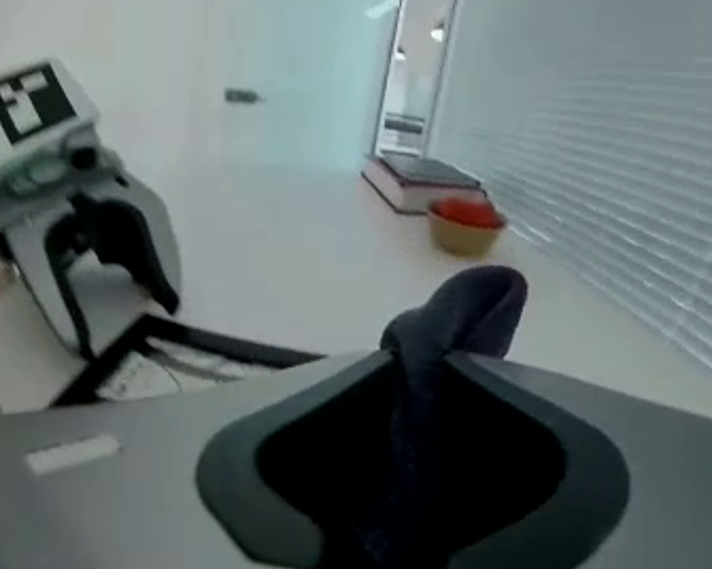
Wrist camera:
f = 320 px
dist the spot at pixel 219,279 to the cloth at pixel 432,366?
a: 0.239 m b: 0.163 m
a
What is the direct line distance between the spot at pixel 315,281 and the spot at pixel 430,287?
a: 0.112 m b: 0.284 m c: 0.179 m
a
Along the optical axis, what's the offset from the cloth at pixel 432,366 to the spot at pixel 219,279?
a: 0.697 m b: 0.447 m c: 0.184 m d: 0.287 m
c
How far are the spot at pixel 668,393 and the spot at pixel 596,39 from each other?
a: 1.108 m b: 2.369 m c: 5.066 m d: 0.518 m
d
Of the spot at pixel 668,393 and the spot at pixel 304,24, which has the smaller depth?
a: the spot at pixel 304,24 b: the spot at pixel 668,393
b
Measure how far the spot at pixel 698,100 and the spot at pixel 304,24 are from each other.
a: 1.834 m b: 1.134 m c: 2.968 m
a
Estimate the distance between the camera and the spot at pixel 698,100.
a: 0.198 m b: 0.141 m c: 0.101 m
a
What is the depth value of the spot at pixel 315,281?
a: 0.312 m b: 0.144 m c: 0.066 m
a
